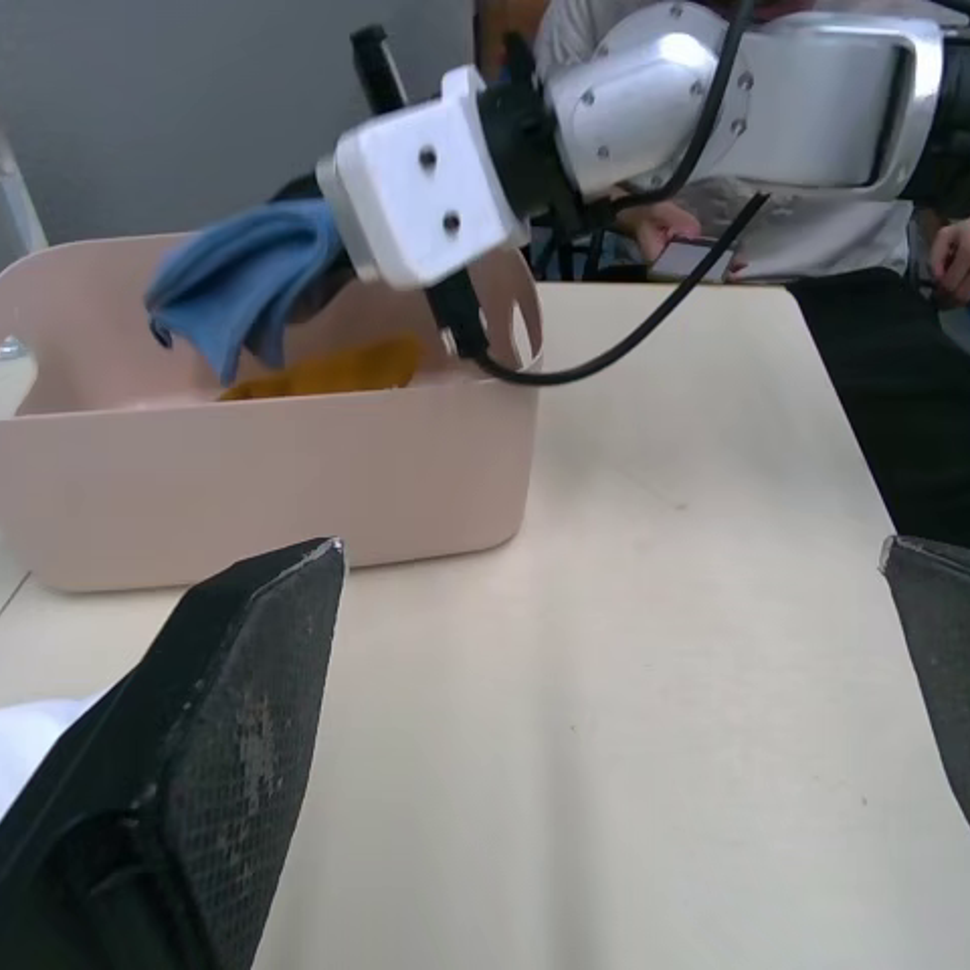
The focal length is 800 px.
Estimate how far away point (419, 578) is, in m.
0.364
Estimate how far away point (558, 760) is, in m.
0.289
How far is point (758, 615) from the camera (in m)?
0.342
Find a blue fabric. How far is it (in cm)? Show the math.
Location: (223, 294)
Edges: (202, 353), (278, 203)
Size in the image = √((278 − 202)² + (353 − 203)²) = 168 px
Physical size ≈ 6.7 cm
Depth = focal length × physical size ÷ size in the image = 800 × 6.7 ÷ 168 = 31.9 cm
